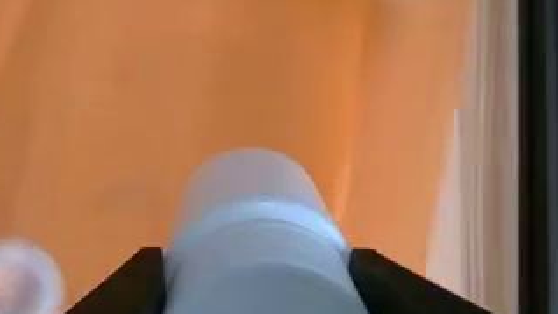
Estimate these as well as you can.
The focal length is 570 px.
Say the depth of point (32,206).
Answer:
22.8 cm.
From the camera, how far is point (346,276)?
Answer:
9.1 cm.
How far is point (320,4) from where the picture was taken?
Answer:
30.1 cm.
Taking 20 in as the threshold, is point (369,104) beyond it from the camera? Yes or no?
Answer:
No.
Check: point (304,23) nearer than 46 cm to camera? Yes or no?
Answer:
Yes.
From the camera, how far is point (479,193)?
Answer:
30.5 cm.
